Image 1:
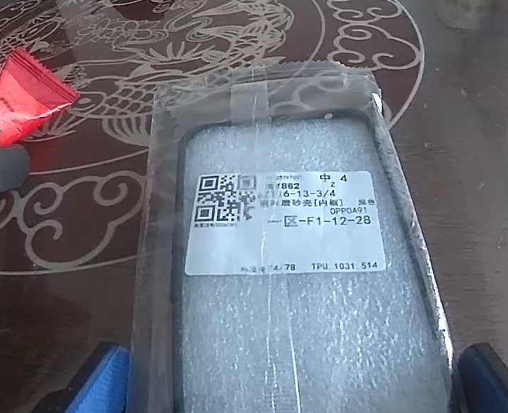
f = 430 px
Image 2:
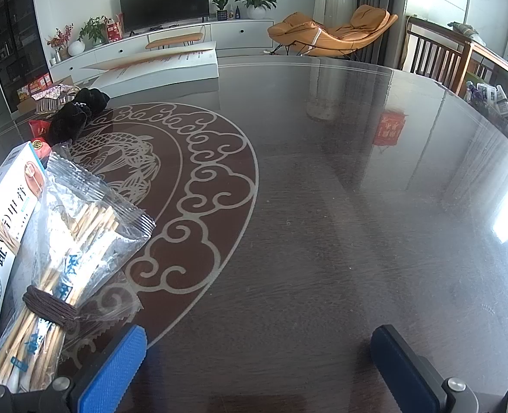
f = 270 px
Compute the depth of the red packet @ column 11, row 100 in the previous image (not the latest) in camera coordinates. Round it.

0.18 m

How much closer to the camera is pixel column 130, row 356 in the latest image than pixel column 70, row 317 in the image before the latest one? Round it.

0.05 m

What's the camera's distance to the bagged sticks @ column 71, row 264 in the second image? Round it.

0.10 m

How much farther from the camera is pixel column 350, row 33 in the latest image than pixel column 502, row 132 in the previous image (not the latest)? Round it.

1.42 m

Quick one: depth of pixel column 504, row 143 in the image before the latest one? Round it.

0.18 m

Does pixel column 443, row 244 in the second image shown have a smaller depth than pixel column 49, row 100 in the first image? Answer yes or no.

yes

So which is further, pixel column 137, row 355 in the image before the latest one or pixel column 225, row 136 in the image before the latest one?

pixel column 225, row 136 in the image before the latest one

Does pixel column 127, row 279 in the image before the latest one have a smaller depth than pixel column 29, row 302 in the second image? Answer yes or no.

no

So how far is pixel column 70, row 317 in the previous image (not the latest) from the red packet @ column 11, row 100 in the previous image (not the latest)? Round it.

0.11 m

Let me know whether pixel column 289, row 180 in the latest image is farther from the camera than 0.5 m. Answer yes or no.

no

